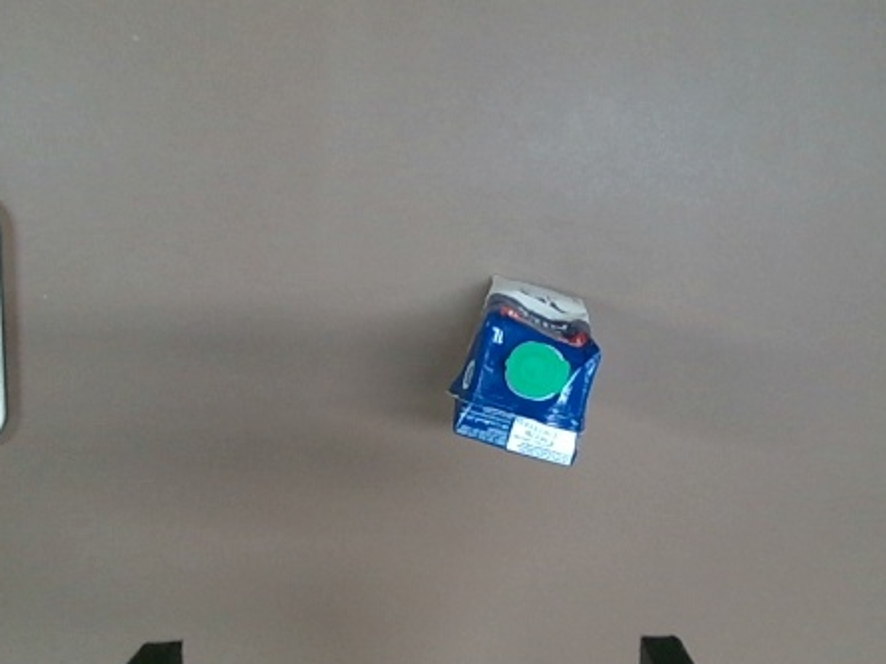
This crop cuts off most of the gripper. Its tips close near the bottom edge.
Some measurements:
Q: Where is the blue milk carton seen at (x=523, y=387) left-right relative to the gripper fingers, and how far?
A: right: 4.7 centimeters
Q: wrist view, how much up or down to line the jaws with the blue milk carton?
A: up: 1.8 centimeters
